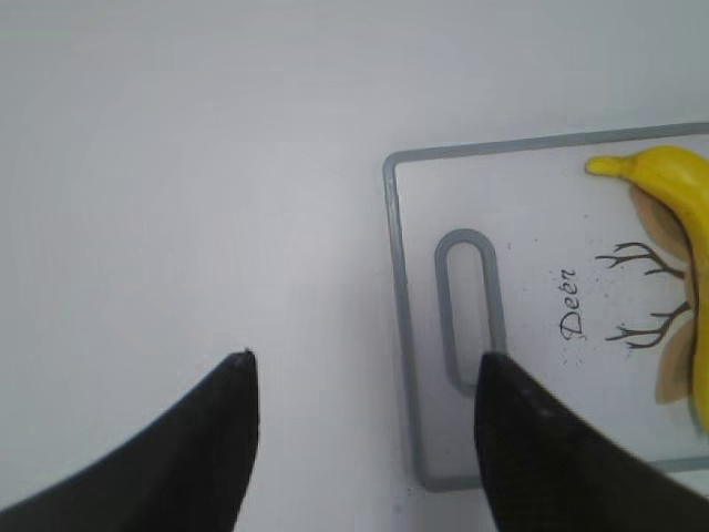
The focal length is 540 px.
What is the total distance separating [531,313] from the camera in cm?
37.0

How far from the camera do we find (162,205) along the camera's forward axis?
370 millimetres

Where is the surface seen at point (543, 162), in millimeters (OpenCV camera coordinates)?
(131, -59, 379)

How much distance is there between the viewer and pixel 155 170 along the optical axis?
0.37m

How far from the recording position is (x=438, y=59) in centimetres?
38.7

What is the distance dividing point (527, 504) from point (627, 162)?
1.115ft

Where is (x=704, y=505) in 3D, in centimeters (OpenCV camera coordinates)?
(4.1, 3.0, 6.5)

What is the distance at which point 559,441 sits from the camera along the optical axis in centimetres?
8.4

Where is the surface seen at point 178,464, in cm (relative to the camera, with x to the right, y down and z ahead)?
(-2.5, 3.0, 7.7)

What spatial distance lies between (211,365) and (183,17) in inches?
9.43

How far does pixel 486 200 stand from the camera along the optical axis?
375mm

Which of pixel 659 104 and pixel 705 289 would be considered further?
pixel 659 104

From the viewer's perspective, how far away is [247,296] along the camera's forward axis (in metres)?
0.37

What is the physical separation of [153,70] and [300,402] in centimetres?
24.8

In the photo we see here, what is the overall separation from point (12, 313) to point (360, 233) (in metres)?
0.23

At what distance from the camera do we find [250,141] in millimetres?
376

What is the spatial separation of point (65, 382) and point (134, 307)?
0.210 ft

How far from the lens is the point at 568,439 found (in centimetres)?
8.5

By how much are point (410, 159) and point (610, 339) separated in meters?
0.18
